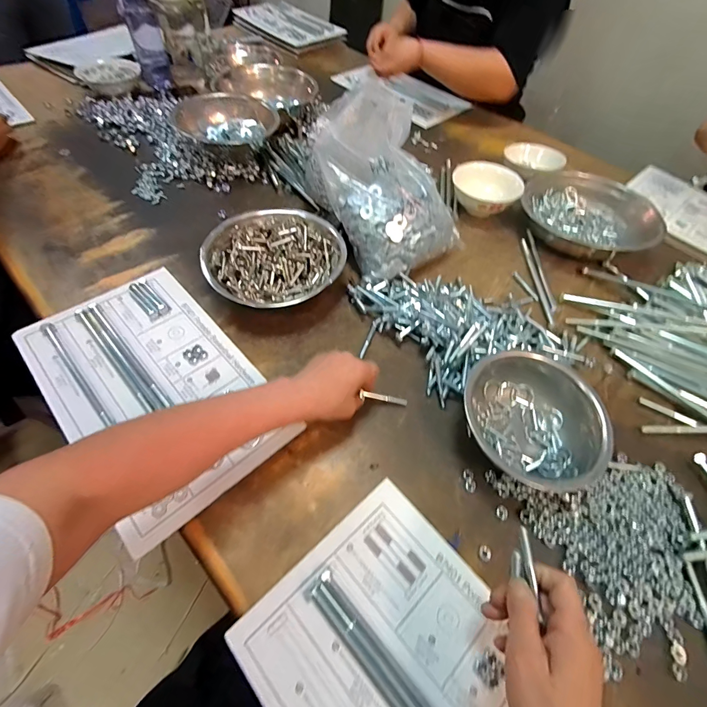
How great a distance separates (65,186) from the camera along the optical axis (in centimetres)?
75.4

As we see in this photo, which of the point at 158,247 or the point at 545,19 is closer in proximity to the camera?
the point at 158,247

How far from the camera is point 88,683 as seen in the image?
865mm

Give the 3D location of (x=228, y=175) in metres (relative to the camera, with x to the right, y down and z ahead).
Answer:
(-0.273, -0.389, 0.803)

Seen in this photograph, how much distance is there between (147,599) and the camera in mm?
959

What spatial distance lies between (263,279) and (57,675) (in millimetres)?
1072

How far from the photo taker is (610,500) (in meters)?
0.45

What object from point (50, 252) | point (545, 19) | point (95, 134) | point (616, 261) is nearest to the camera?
point (50, 252)

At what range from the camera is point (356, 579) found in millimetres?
387

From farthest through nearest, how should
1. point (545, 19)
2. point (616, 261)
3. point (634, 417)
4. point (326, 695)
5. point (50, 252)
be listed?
point (545, 19) > point (616, 261) > point (50, 252) > point (634, 417) > point (326, 695)

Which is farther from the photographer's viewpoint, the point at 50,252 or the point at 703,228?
the point at 703,228

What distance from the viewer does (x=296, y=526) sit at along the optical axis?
416 millimetres

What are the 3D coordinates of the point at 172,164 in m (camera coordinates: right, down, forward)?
(-0.393, -0.409, 0.798)

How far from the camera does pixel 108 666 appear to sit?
2.909ft

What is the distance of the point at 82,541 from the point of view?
0.26 metres

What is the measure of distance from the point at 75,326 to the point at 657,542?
0.80m

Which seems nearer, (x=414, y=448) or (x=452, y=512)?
(x=452, y=512)

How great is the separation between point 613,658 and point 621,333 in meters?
0.44

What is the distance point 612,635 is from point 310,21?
1914mm

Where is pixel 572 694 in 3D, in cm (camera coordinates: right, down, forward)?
(14.4, 22.3, 24.1)

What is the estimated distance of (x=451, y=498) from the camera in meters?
0.45

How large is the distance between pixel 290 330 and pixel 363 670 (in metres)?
0.42

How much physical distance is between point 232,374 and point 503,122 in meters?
1.09
